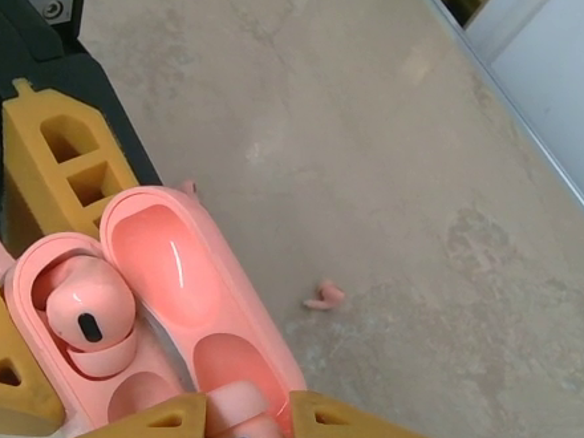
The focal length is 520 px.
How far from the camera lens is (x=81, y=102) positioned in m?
0.116

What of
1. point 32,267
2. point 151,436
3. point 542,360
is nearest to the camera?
point 151,436

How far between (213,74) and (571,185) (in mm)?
410

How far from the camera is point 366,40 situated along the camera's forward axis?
1.981 feet

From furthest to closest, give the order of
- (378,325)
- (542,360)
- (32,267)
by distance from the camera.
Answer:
(542,360) > (378,325) > (32,267)

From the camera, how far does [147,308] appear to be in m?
0.099

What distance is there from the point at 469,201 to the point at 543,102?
0.859 ft

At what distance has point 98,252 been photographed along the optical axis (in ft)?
0.331

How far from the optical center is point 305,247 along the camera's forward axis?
43.7cm

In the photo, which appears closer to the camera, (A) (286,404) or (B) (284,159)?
(A) (286,404)

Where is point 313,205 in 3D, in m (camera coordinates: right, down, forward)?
(0.018, -0.012, 0.461)

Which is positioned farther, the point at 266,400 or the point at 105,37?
the point at 105,37

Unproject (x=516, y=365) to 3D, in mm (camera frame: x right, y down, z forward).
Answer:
(188, 124, 453)

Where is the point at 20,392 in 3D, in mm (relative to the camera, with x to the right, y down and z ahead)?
(-50, 32, 91)

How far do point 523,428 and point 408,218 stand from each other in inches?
7.67

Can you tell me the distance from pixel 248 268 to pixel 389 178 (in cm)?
17.9

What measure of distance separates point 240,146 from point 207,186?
56 millimetres

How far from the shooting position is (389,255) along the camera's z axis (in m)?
0.463

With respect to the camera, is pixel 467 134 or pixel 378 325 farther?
pixel 467 134

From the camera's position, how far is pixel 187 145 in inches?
17.57

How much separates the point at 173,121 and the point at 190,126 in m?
0.016

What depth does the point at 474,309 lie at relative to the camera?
0.466 m

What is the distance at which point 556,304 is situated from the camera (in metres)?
0.503
